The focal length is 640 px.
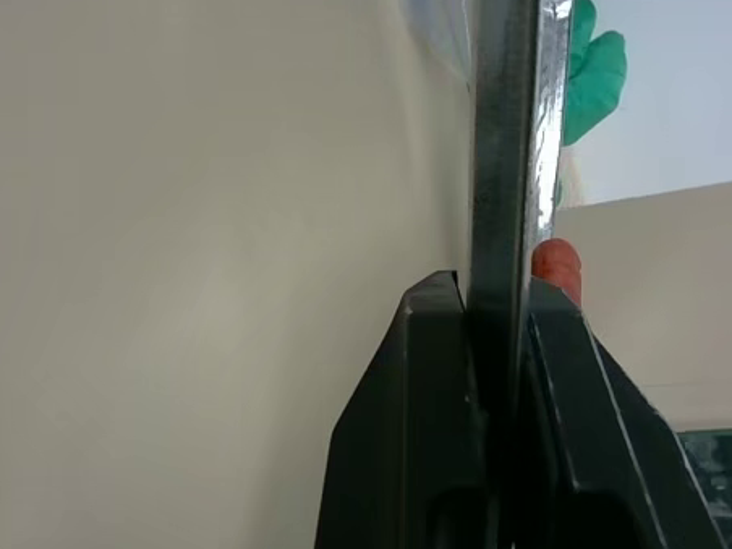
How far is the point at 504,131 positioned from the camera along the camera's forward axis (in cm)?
6.2

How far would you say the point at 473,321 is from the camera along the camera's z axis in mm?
69

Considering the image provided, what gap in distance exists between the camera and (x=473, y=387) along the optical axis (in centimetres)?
6.4

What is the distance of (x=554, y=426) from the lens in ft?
0.196

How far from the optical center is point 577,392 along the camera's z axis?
0.062 meters

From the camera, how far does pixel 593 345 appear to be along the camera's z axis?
0.220 ft

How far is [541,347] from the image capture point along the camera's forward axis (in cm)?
6.7

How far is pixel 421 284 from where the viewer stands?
85 millimetres

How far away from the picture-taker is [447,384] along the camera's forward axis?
6.4 centimetres
